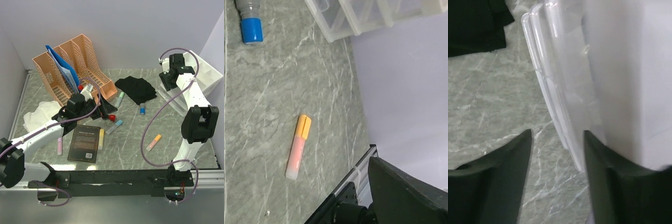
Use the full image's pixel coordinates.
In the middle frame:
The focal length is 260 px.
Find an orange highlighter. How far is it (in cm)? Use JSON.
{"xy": [295, 147], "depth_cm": 44.9}
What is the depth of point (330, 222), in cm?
53.0
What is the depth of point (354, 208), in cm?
52.8
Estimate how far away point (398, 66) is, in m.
0.659
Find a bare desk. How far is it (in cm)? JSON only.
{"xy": [258, 102], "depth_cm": 39.5}
